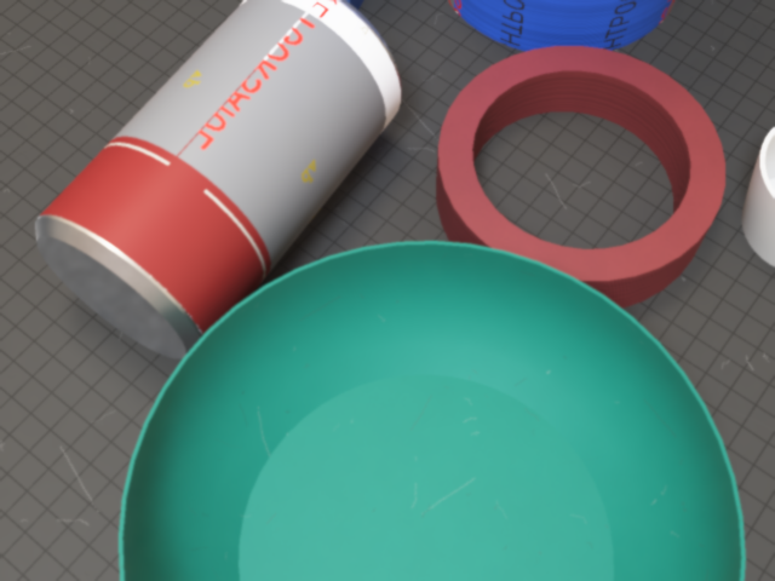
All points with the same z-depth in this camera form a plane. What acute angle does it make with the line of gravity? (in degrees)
62

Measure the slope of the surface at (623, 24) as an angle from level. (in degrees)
87

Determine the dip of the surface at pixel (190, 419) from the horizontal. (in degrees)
66

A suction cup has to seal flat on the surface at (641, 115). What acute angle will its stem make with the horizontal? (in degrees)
0

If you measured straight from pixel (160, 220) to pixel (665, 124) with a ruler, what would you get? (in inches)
7.3

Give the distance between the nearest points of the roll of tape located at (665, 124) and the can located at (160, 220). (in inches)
0.7

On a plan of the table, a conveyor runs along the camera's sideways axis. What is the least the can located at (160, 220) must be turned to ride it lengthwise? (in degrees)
57

